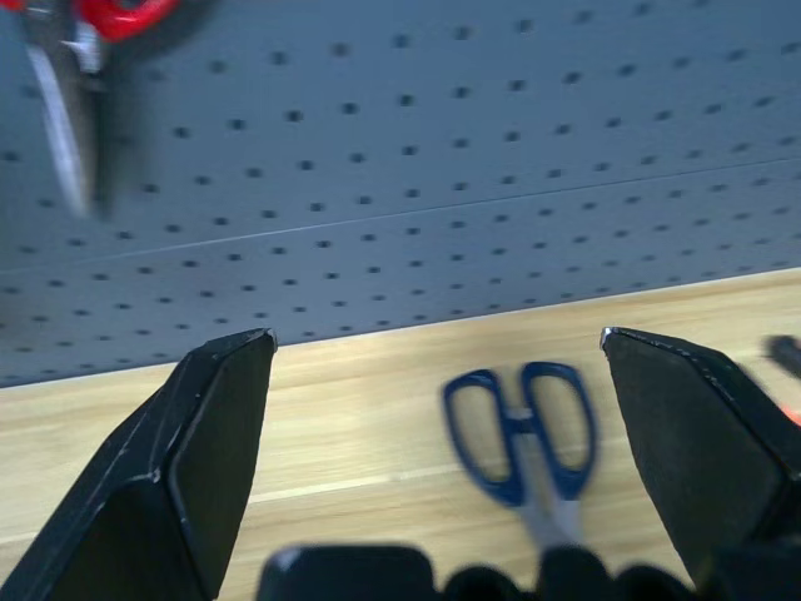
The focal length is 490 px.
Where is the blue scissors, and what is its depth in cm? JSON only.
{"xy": [552, 529], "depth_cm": 23.1}
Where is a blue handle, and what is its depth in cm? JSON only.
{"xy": [568, 478], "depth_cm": 24.6}
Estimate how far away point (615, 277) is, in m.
0.34
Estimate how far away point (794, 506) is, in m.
0.06
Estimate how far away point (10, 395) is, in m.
0.30
